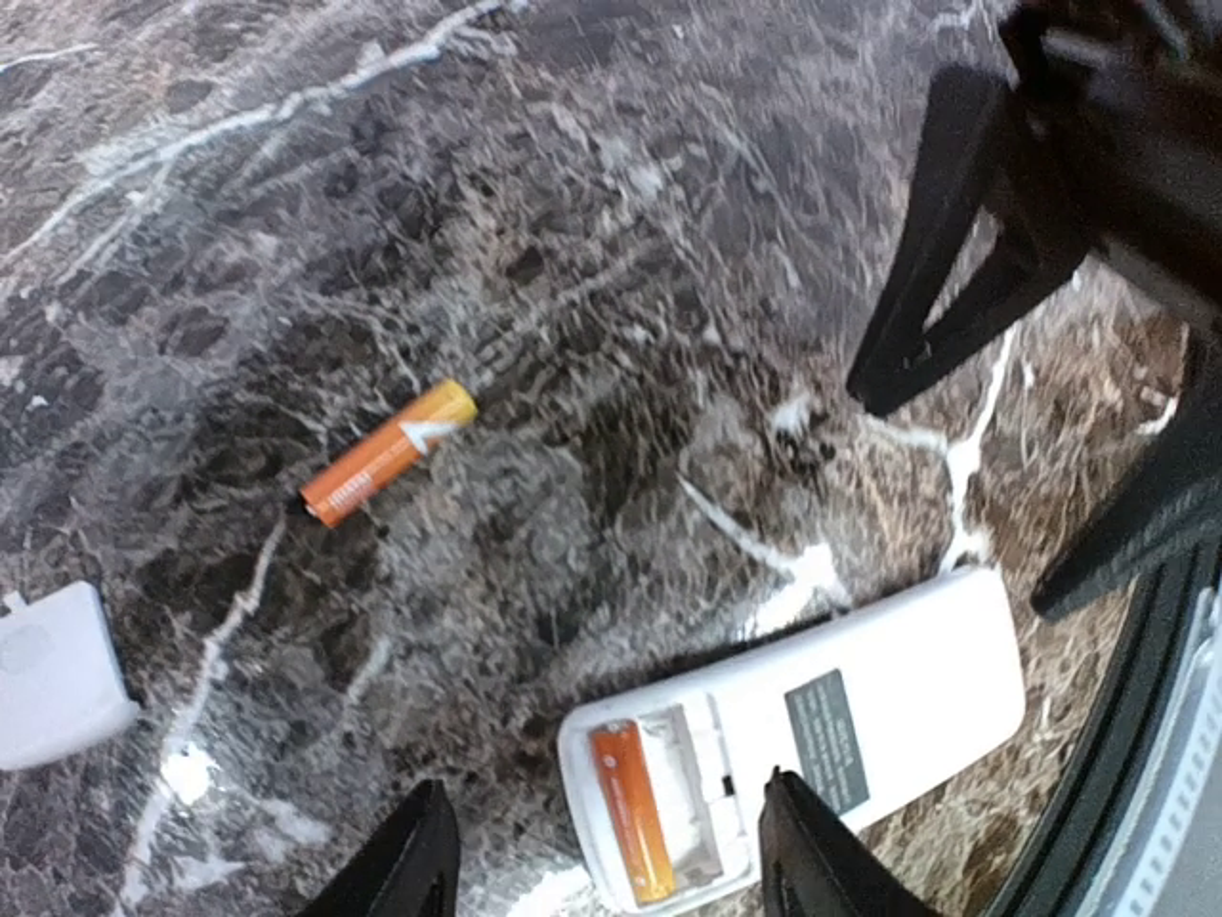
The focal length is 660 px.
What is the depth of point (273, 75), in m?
0.160
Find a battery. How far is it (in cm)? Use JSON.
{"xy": [443, 409], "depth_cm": 14.2}
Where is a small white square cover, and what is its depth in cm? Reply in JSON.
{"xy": [65, 702], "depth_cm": 10.9}
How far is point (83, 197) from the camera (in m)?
0.138
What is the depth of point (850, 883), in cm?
6.0
